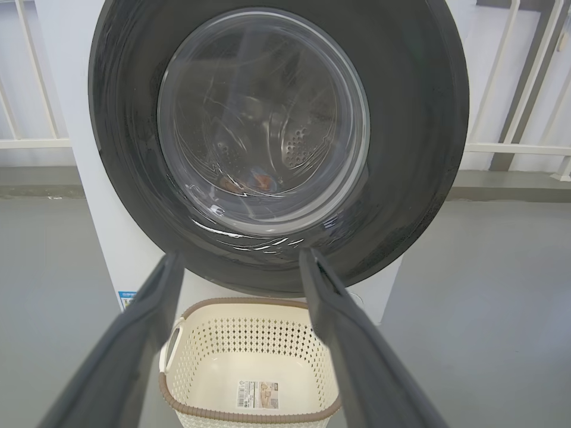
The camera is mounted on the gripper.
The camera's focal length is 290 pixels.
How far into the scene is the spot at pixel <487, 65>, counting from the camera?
Around 47.9 in.
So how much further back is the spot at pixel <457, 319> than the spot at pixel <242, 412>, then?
Around 9.0 in.
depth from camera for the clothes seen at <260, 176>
Around 18.1 in.
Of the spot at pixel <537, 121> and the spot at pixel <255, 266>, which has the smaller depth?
The spot at pixel <255, 266>.
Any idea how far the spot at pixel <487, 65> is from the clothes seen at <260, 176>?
Around 49.2 in.
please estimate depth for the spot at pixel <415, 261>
Around 35.7 in.
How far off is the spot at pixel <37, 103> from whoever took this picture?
Around 39.2 in.
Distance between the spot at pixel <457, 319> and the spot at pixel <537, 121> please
Around 45.0 in.
